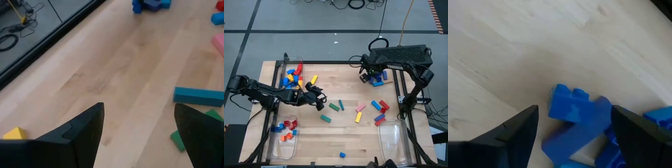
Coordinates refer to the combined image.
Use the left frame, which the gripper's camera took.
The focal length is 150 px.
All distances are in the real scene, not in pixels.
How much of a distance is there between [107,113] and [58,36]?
251 mm

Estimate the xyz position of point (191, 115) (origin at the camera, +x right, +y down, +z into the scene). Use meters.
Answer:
(0.044, 0.018, 0.080)

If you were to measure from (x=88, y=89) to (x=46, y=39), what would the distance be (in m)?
0.186

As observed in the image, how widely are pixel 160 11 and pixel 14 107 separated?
39.8 centimetres

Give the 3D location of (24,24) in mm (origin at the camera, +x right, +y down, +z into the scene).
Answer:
(-1227, -838, 2237)

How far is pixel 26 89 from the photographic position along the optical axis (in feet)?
1.029

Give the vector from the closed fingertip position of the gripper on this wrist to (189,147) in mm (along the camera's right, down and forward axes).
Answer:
(25, 16, -26)

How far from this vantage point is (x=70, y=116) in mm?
259

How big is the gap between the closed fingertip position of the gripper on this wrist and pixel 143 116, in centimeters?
13.3

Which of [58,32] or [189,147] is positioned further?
[58,32]

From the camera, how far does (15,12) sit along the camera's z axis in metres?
2.475

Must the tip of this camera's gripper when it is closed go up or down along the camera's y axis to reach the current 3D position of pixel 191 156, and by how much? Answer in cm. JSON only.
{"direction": "down", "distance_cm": 2.1}

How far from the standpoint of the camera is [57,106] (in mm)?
275

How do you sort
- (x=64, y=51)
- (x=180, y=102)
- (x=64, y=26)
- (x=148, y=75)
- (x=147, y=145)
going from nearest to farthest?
(x=147, y=145)
(x=180, y=102)
(x=148, y=75)
(x=64, y=51)
(x=64, y=26)

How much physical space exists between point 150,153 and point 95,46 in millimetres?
255

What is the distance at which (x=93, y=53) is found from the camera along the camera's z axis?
34.0 cm

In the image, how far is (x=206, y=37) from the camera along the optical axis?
1.002ft

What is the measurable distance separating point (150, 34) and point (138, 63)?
0.301 ft

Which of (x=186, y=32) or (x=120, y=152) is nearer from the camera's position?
(x=120, y=152)

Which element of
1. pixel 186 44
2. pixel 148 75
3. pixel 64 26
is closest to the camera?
pixel 148 75

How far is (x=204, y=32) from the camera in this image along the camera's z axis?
315 mm

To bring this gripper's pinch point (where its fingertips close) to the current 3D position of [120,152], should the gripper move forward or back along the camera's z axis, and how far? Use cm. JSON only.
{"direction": "forward", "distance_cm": 10.3}

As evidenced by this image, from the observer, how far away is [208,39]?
301mm

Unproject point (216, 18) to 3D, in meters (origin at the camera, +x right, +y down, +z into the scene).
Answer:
(0.233, -0.145, 0.315)

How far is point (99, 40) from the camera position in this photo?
0.363 m

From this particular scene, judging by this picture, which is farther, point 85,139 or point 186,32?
point 186,32

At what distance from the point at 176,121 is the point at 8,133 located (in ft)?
0.838
